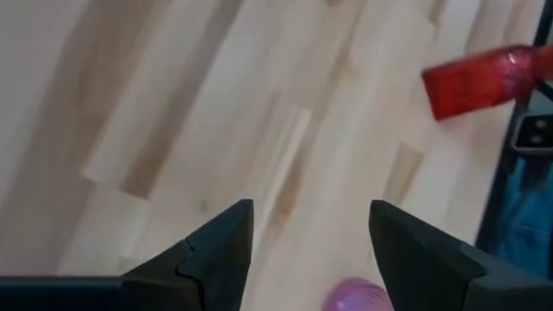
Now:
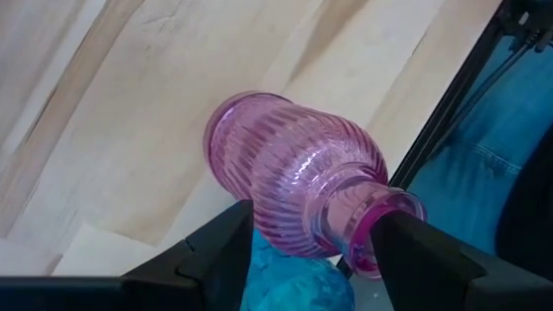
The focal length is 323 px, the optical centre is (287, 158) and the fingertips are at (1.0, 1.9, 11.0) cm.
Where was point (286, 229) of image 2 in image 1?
out of view
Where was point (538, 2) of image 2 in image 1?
[528, 155]
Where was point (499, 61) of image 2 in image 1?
[513, 200]
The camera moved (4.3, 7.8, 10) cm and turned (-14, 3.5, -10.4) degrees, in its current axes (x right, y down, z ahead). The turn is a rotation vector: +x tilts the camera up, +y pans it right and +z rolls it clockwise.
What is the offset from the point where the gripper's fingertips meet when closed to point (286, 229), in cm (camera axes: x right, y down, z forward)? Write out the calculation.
Match in image 1: out of view, so can't triangulate
Estimated depth ≈ 12.1 cm
Right of the camera = (x − centre x) × depth ÷ focal length = (286 − 287) × 12.1 ÷ 323 = 0.0 cm
Down from the camera = (y − centre y) × depth ÷ focal length = (229 − 158) × 12.1 ÷ 323 = 2.7 cm
Offset = (right, down, depth) − fingertips = (0.0, 2.7, 12.1) − (1.0, 1.9, 11.0) = (-1.0, 0.8, 1.1) cm
Would the fingertips close on that exact spot? maybe
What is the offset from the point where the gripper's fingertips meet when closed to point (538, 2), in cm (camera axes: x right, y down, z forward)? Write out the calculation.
Match in image 1: (528, 155)
Lens distortion: small
Without the rotation = (528, 155) rotated by (14, -3.5, 10.4) degrees = (506, 118)
Parallax in y = 118 − 2 = 116 px
Pixels from centre = 118 − 158 = -40 px
Depth = (focal length × move down − pixels from centre × move ahead) ÷ parallax = (323 × 7.8 − (-40) × 10) ÷ 116 = (2519.4 − (-400)) ÷ 116 = 2919.4 ÷ 116 = 25.2 cm
Right of the camera ≈ 19.9 cm
Down from the camera ≈ -12.4 cm
Offset = (right, down, depth) − fingertips = (19.9, -12.4, 25.2) − (1.0, 1.9, 11.0) = (18.9, -14.3, 14.2) cm
Would the fingertips close on that exact spot? no
